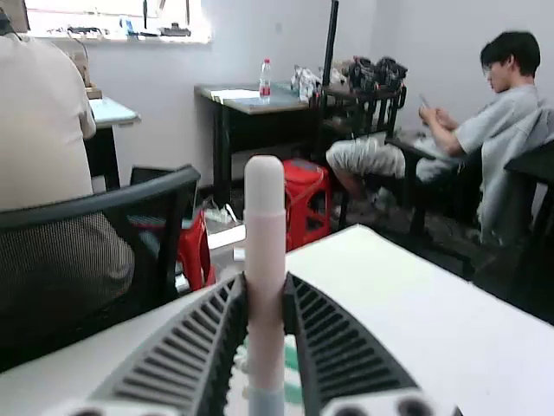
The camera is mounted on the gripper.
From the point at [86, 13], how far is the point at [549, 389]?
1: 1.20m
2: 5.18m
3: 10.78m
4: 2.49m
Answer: 4
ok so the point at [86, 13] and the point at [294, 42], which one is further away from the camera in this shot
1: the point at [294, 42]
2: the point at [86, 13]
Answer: 1
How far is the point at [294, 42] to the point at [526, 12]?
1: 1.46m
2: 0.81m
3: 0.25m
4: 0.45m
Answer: 1
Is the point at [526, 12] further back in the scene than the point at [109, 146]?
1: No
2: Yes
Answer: 2
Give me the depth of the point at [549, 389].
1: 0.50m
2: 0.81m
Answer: 1
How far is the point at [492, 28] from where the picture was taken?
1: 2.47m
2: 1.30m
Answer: 1
